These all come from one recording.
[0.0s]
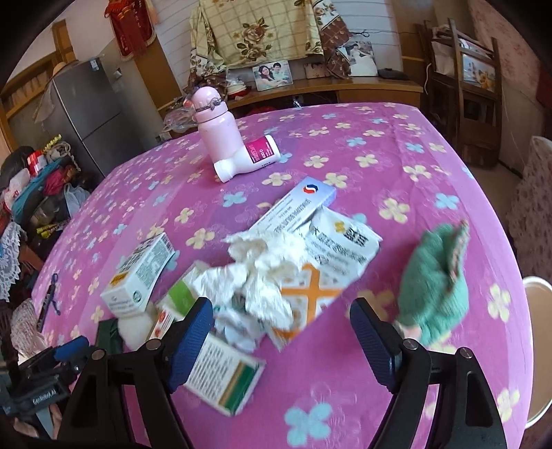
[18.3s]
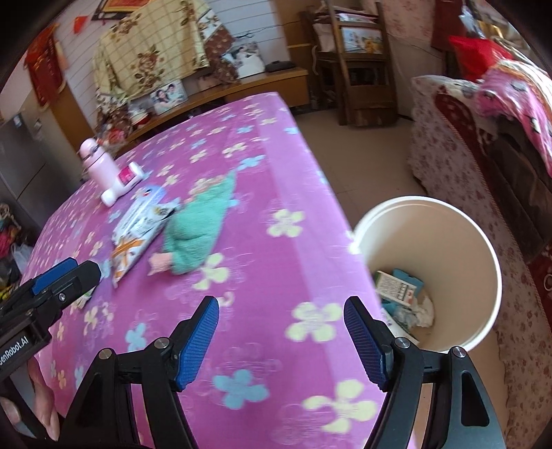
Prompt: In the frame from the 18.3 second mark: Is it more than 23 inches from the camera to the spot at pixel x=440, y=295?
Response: No.

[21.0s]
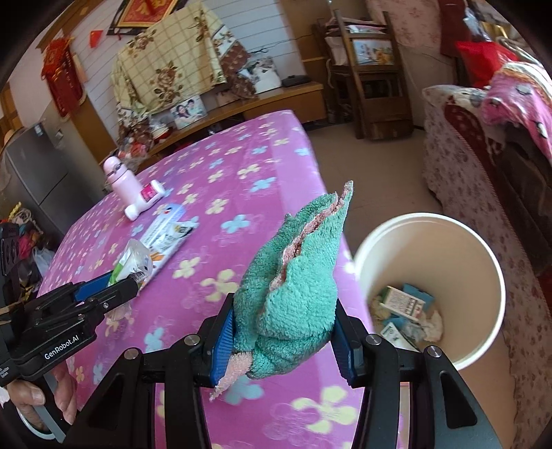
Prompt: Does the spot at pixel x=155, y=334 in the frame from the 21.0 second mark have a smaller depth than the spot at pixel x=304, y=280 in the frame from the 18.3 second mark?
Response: No.

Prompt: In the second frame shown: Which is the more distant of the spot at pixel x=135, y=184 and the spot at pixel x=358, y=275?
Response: The spot at pixel x=135, y=184.

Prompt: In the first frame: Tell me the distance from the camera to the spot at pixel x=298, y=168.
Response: Approximately 12.9 inches.

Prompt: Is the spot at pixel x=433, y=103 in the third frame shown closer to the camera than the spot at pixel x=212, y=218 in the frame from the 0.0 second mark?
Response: No.

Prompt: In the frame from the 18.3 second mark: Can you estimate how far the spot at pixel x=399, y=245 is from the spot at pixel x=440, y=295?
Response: Approximately 6.7 inches.

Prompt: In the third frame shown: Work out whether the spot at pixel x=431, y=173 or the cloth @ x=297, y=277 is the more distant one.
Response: The spot at pixel x=431, y=173.

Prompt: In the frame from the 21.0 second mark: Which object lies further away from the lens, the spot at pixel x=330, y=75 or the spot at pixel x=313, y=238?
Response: The spot at pixel x=330, y=75.

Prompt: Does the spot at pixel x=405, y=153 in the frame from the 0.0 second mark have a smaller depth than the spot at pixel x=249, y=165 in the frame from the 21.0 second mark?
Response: Yes.

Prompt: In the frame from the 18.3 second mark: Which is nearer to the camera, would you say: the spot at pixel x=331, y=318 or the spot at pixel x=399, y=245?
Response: The spot at pixel x=331, y=318.

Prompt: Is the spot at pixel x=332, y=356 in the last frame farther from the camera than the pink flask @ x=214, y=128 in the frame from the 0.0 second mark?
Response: No.

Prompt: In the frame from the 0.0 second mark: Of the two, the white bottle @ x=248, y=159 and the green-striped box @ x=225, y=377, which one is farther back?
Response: The white bottle.

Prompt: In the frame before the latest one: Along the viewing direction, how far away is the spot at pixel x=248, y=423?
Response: Approximately 4.7 inches.

